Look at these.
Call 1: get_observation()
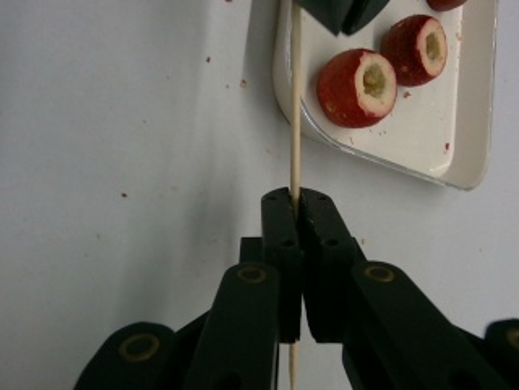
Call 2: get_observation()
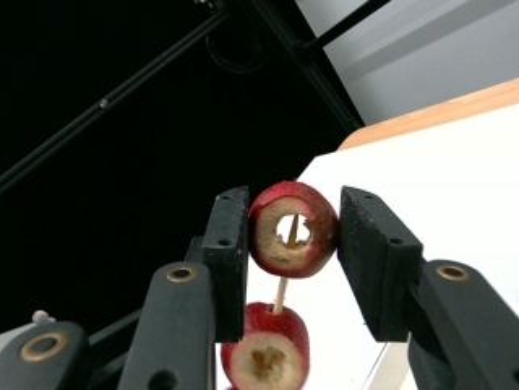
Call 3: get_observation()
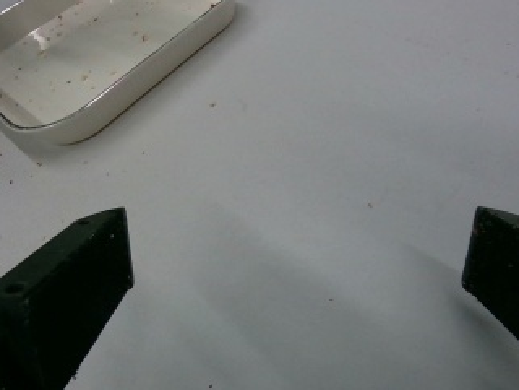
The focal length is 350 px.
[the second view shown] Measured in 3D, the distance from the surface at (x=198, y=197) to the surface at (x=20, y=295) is 64.1 centimeters.
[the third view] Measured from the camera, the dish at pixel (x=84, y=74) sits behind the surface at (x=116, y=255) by 12.1 centimeters.
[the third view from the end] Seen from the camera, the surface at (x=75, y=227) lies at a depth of 9.6 centimeters.
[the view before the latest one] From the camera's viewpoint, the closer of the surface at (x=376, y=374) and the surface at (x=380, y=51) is the surface at (x=376, y=374).
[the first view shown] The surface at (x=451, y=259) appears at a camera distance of 21.0 centimeters.
